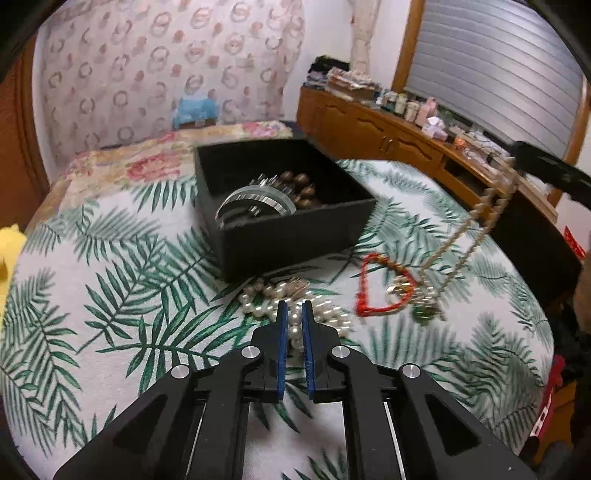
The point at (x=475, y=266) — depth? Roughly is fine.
23 centimetres
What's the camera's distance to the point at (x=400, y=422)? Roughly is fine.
5 centimetres
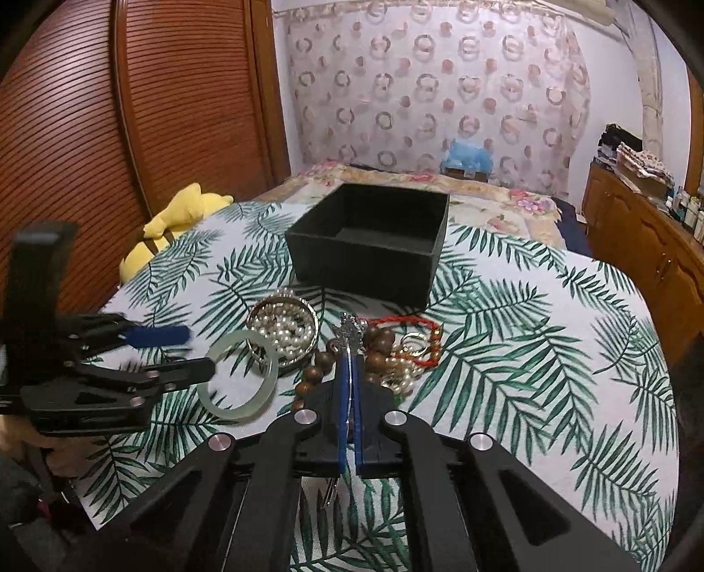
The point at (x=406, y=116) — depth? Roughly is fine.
171 centimetres
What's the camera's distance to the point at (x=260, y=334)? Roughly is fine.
20 centimetres
